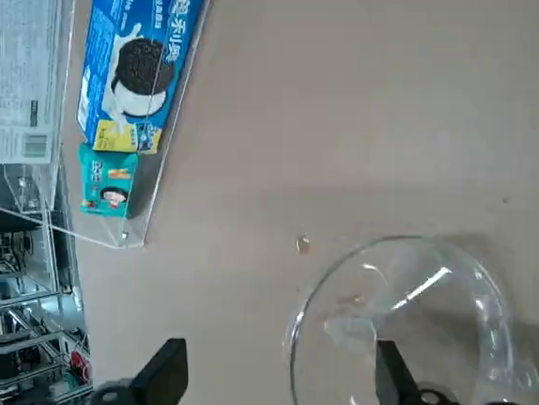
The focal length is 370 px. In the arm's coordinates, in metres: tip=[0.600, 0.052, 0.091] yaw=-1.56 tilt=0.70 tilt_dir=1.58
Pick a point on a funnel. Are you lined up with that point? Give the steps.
Funnel: at (404, 337)
Spot straight below the gripper: (389, 297)
Error right in the image ~ 0.011 m
Error up in the image ~ -0.023 m
Image right, in the arm's axes = (cos(yaw), sin(yaw)) = (cos(-1.56), sin(-1.56)) = (0.011, -1.000)
Image up, in the arm's axes = (-sin(yaw), cos(yaw)) = (1.000, 0.011)
Move = error right * image right + error up * image up = 0.011 * (0.011, -1.000) + (-0.023) * (1.000, 0.011) = (-0.023, -0.011) m
New position = tip + move = (0.600, 0.052) + (-0.023, -0.011) = (0.577, 0.041) m
Distance to move = sqrt((-0.023)**2 + (-0.011)**2) = 0.025 m
Lined up (within 0.02 m)? 0.025 >= 0.02, so no
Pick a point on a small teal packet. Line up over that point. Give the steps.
Small teal packet: at (109, 181)
Spot straight below the gripper: (389, 297)
Error right in the image ~ -0.295 m
Error up in the image ~ 0.075 m
Image right, in the arm's axes = (cos(yaw), sin(yaw)) = (cos(-1.56), sin(-1.56)) = (0.011, -1.000)
Image up, in the arm's axes = (-sin(yaw), cos(yaw)) = (1.000, 0.011)
Move = error right * image right + error up * image up = -0.295 * (0.011, -1.000) + 0.075 * (1.000, 0.011) = (0.072, 0.296) m
New position = tip + move = (0.600, 0.052) + (0.072, 0.296) = (0.672, 0.348) m
Distance to move = sqrt(0.072**2 + 0.296**2) = 0.305 m
Lined up before the move (within 0.02 m)? 0.305 >= 0.02, so no
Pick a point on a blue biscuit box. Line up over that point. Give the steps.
Blue biscuit box: at (141, 75)
Spot straight below the gripper: (389, 297)
Error right in the image ~ -0.222 m
Error up in the image ~ 0.167 m
Image right, in the arm's axes = (cos(yaw), sin(yaw)) = (cos(-1.56), sin(-1.56)) = (0.011, -1.000)
Image up, in the arm's axes = (-sin(yaw), cos(yaw)) = (1.000, 0.011)
Move = error right * image right + error up * image up = -0.222 * (0.011, -1.000) + 0.167 * (1.000, 0.011) = (0.165, 0.224) m
New position = tip + move = (0.600, 0.052) + (0.165, 0.224) = (0.765, 0.276) m
Distance to move = sqrt(0.165**2 + 0.224**2) = 0.278 m
Lined up before the move (within 0.02 m)? 0.278 >= 0.02, so no
